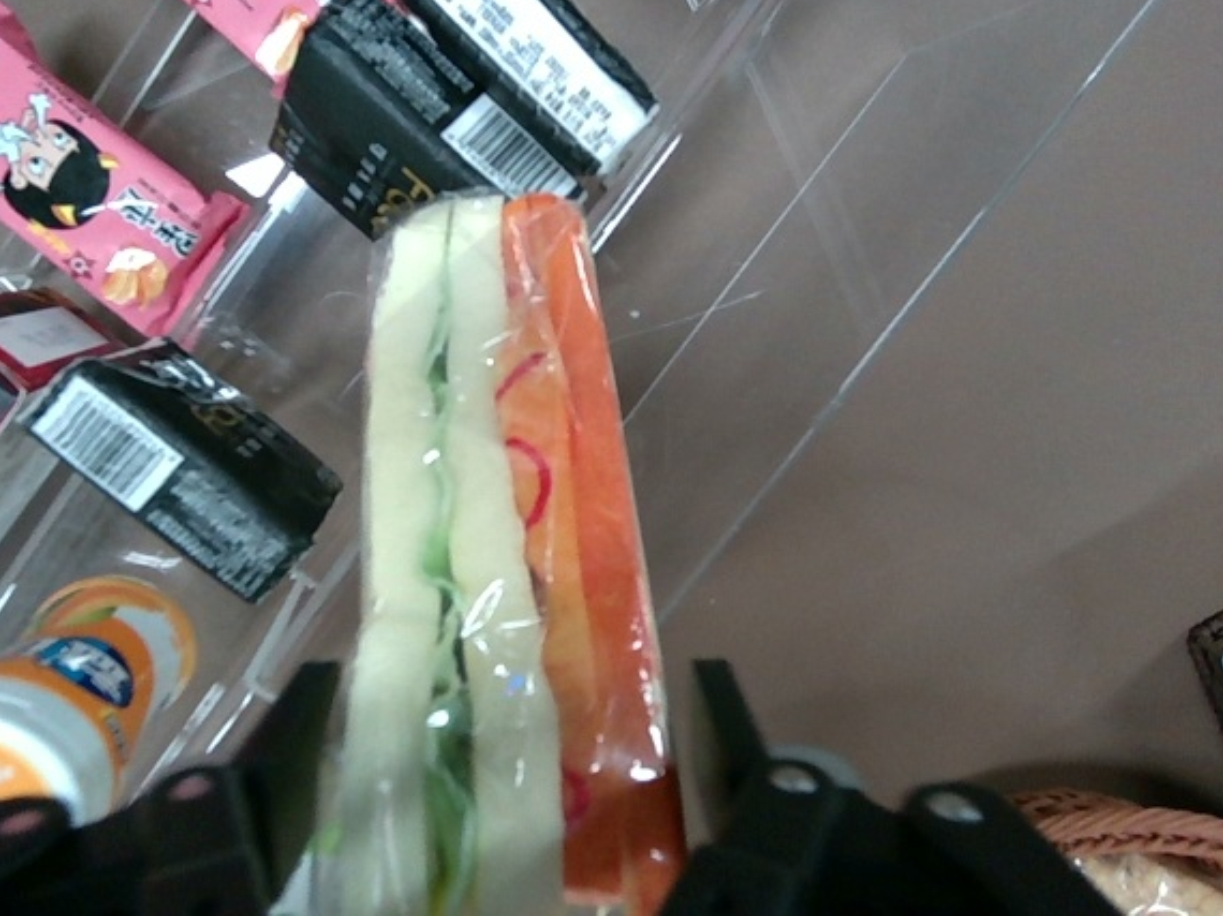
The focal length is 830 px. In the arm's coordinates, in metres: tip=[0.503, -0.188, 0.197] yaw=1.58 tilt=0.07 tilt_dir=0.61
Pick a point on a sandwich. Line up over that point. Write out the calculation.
Sandwich: at (503, 595)
Going straight down, the gripper lands at: (521, 686)
Gap right in the image ≈ -0.002 m
Gap up in the image ≈ 0.025 m
Image right, in the arm's axes = (cos(yaw), sin(yaw)) = (cos(1.58), sin(1.58)) = (-0.009, 1.000)
Image up, in the arm's axes = (-sin(yaw), cos(yaw)) = (-1.000, -0.009)
Move = gap right × image right + gap up × image up = -0.002 × (-0.009, 1.000) + 0.025 × (-1.000, -0.009) = (-0.025, -0.002) m
New position = tip + move = (0.503, -0.188) + (-0.025, -0.002) = (0.478, -0.190) m
Length of the move = √((-0.025)² + (-0.002)²) = 0.025 m
Already lined up (within 0.02 m)? 0.025 ≥ 0.02, so no
